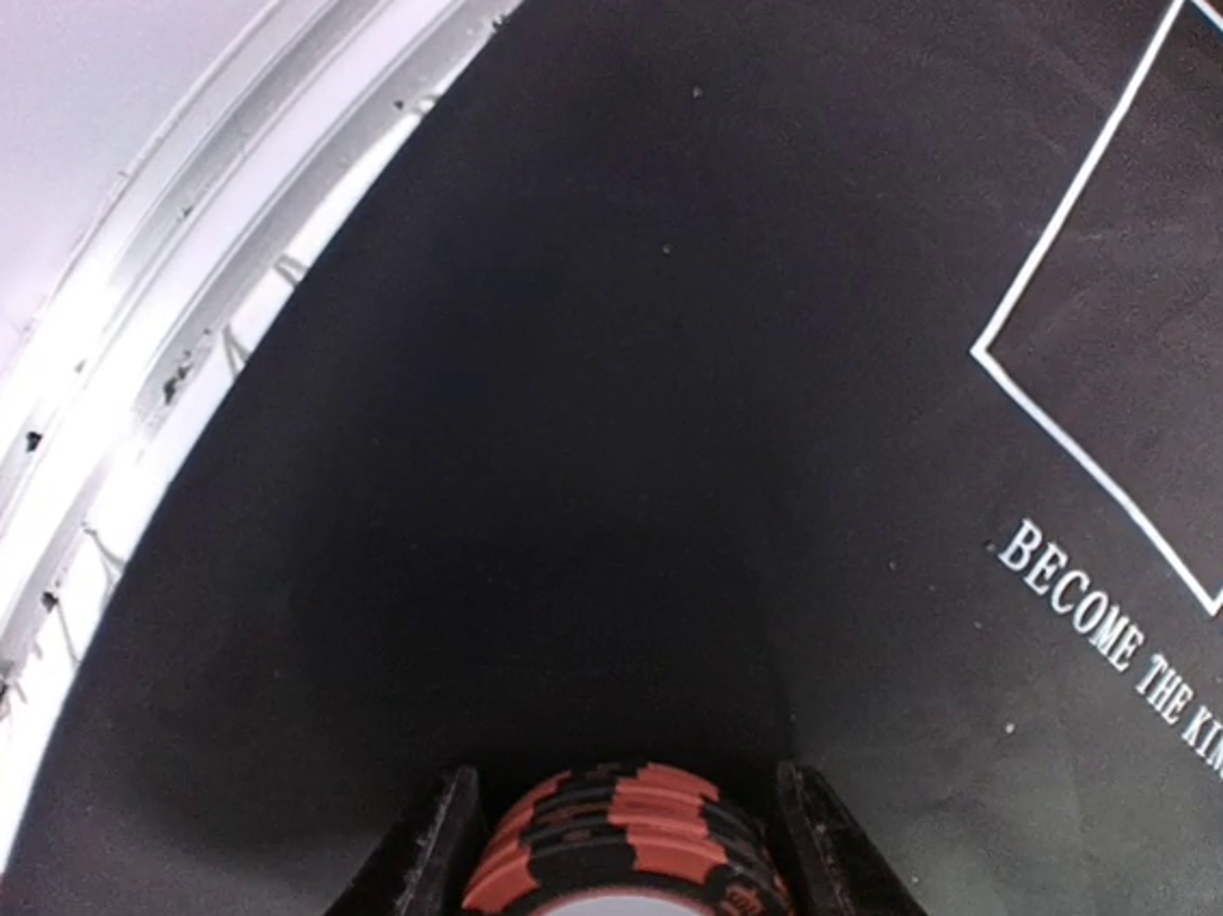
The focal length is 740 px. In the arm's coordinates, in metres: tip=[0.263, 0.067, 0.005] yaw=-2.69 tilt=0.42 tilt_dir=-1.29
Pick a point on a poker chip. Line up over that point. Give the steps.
Poker chip: pixel (623, 860)
Where the gripper would land: (627, 803)
Offset right in the picture: about -0.002 m
Offset up in the picture: about 0.005 m, after correcting for the viewing angle (in raw pixels, the point is below the landing spot)
Picture right, in the arm's axes = (cos(yaw), sin(yaw)) = (cos(-2.69), sin(-2.69)) = (-0.900, -0.436)
Picture up, in the arm's axes = (-sin(yaw), cos(yaw)) = (0.436, -0.900)
Move = offset right * picture right + offset up * picture up = -0.002 * (-0.900, -0.436) + 0.005 * (0.436, -0.900) = (0.004, -0.004) m
Target = tip + move = (0.263, 0.067) + (0.004, -0.004) = (0.267, 0.063) m
Distance to move = sqrt(0.004^2 + (-0.004)^2) = 0.006 m
Lined up to begin with (within 0.02 m)? 0.006 < 0.02, so yes
